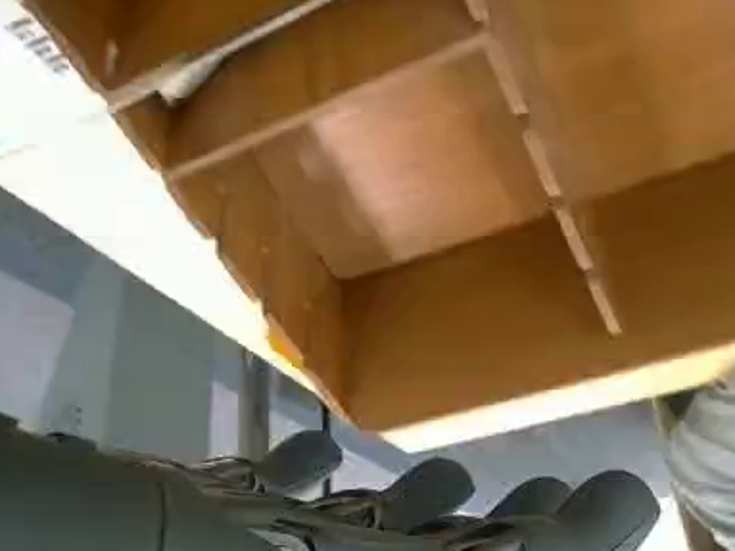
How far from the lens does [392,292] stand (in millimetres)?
298

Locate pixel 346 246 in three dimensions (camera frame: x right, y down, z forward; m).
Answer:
(-0.007, -0.010, 0.299)

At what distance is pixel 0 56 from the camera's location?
0.278 meters

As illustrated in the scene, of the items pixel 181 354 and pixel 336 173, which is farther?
pixel 181 354

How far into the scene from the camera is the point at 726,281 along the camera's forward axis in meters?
0.241

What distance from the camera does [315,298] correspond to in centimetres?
29.1

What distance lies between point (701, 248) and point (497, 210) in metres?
0.068

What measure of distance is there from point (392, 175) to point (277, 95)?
6.6 cm

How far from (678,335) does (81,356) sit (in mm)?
1182

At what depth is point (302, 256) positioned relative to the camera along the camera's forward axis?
29.1 centimetres

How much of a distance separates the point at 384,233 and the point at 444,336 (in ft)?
0.142

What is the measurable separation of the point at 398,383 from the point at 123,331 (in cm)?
105.3

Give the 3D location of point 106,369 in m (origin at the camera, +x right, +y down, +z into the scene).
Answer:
(-0.380, 0.139, 1.228)

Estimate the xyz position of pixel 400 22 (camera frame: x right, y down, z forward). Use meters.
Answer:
(0.008, -0.064, 0.212)

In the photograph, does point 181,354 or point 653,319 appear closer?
point 653,319

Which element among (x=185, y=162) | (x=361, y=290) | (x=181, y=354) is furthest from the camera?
(x=181, y=354)

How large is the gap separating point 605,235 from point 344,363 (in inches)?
3.92

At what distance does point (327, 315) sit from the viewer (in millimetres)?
295

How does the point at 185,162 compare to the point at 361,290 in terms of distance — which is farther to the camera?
the point at 361,290

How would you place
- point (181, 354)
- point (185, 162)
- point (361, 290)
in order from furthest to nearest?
point (181, 354)
point (361, 290)
point (185, 162)

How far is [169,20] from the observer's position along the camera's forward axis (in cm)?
22.3

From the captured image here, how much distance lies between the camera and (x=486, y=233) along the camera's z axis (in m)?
0.290

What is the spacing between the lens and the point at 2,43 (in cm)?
27.3
